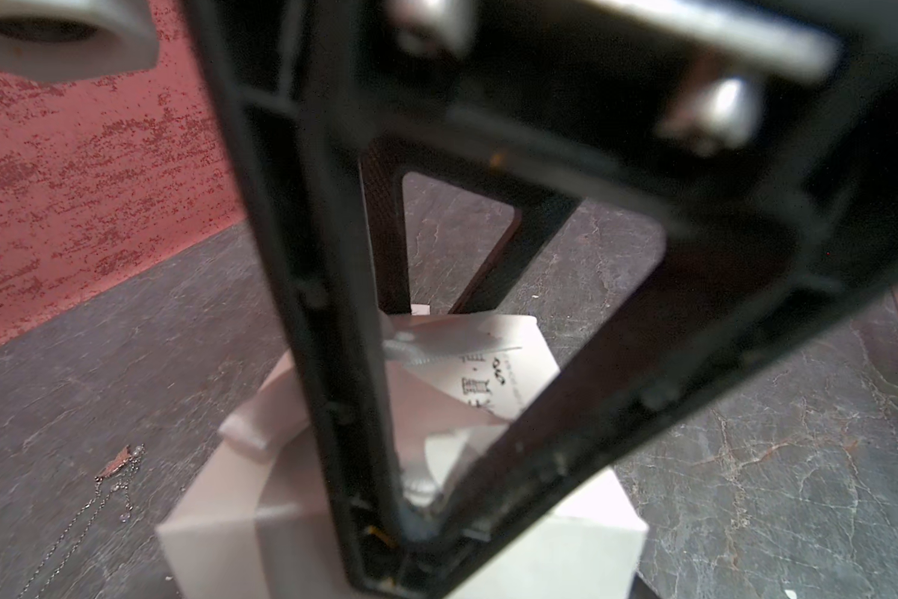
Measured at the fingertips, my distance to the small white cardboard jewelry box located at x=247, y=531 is 2 inches.
